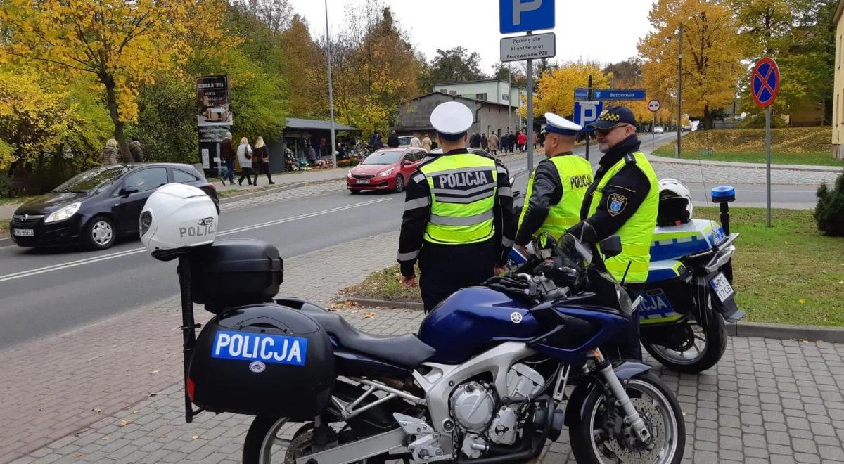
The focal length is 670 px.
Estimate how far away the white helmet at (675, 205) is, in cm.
487.9
